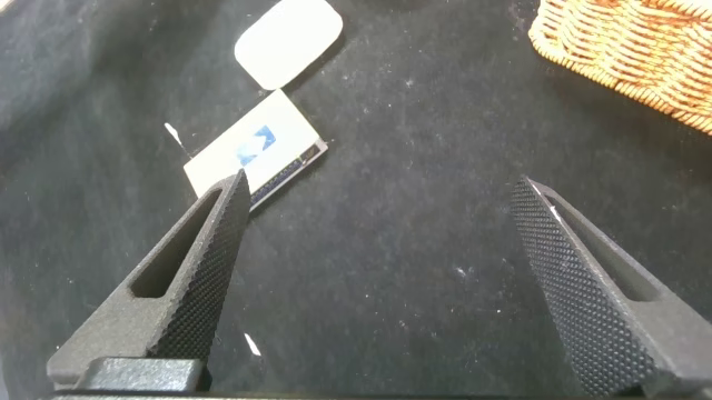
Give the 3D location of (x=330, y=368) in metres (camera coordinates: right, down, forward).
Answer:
(-0.013, 0.096, 0.209)

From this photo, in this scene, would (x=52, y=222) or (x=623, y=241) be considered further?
(x=52, y=222)

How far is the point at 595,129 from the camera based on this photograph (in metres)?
0.209

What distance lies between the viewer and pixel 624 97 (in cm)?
21.0

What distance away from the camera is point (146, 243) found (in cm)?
28.9

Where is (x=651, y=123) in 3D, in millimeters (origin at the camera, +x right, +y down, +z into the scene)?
(167, -45, 200)

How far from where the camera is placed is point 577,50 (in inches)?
8.41

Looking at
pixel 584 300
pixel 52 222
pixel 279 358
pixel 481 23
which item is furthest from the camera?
pixel 52 222

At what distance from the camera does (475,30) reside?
262mm

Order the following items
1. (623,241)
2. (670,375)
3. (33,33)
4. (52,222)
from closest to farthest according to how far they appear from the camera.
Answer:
1. (670,375)
2. (623,241)
3. (52,222)
4. (33,33)

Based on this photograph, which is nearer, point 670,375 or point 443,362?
point 670,375

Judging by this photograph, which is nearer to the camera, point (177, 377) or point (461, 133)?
point (177, 377)

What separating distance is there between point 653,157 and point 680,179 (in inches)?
0.65

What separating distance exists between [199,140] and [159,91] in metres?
0.091

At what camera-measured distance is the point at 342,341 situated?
21.3cm

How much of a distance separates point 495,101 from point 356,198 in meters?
0.111

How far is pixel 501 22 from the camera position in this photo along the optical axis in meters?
0.257

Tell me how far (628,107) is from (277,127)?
223 mm

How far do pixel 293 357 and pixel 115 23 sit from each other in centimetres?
45.1

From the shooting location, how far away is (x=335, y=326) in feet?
0.712

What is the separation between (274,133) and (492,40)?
0.555 feet

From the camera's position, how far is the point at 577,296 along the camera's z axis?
0.085m

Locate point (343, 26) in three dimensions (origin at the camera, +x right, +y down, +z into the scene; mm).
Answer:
(-8, -151, 306)
